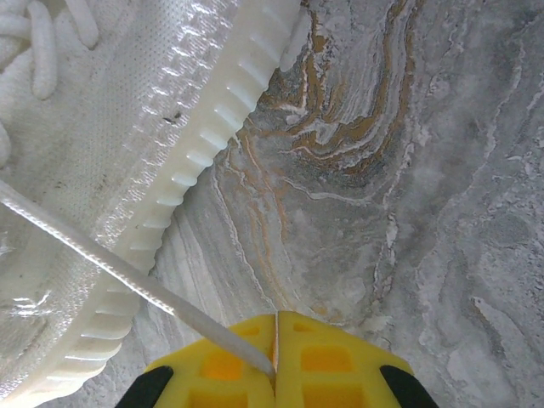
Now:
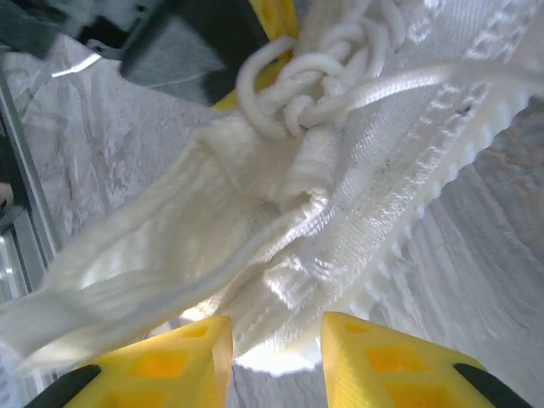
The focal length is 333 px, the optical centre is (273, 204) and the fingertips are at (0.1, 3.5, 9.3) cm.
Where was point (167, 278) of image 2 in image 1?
out of view
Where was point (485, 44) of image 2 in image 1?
[188, 41]
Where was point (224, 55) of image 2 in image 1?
out of view
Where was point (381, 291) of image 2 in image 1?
[127, 306]
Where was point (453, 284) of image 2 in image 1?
[190, 296]
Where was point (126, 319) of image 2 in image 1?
out of view
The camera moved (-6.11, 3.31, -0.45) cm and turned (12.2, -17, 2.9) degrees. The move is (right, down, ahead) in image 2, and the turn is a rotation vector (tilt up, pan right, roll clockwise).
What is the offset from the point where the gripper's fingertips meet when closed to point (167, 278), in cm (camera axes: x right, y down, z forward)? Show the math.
Same point in image 1: out of view, so can't triangulate
Estimated depth ≈ 9.4 cm
Right of the camera = (x - centre x) · depth / focal length = (167 - 273) · 9.4 / 333 = -3.0 cm
Down from the camera = (y - centre y) · depth / focal length = (278 - 204) · 9.4 / 333 = 2.1 cm
From the fingertips = (right, down, depth) - fingertips = (-3.0, 2.1, 9.4) - (0.1, 3.5, 9.3) = (-3.1, -1.4, 0.1) cm
Between the fingers? maybe
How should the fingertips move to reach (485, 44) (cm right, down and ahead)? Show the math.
Same point in image 1: (188, 41)
Lens distortion: small
With the camera's turn undone = (188, 41) rotated by (-12.2, 17, -2.9) degrees = (286, 127)
Parallax in x = 286 - 485 = -199 px
Pixels from centre = 286 - 273 = 13 px
Depth = (focal length · move right - pixels from centre · move ahead) / parallax = (333 · (-6.11) - 13 · (-0.45)) / (-199) = (-2034.63 - (-5.85)) / (-199) = -2028.78 / (-199) = 10.2 cm
Right of the camera = (x - centre x) · depth / focal length = (485 - 273) · 10.2 / 333 = 6.5 cm
Down from the camera = (y - centre y) · depth / focal length = (44 - 204) · 10.2 / 333 = -4.9 cm
From the fingertips = (right, down, depth) - fingertips = (6.5, -4.9, 10.2) - (0.1, 3.5, 9.3) = (6.4, -8.4, 0.9) cm
Between the fingers? no
